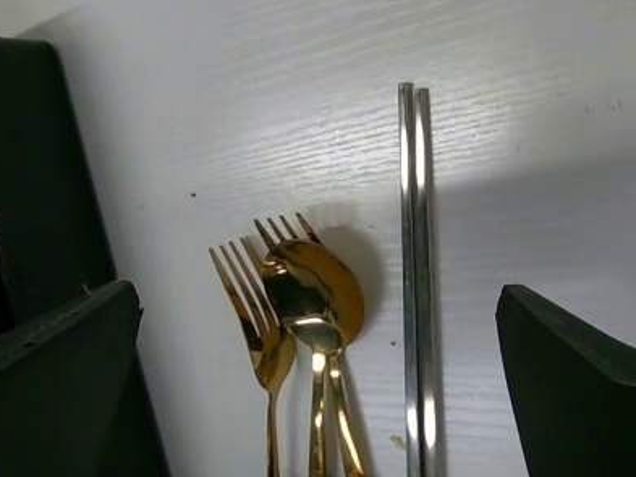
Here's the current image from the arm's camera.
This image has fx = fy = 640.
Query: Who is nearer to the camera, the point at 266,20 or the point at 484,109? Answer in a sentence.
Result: The nearer one is the point at 484,109.
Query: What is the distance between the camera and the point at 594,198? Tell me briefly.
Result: Estimated at 18.5cm.
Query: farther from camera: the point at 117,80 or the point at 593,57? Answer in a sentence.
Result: The point at 117,80 is farther.
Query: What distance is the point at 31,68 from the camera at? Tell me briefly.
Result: Estimated at 26.0cm.
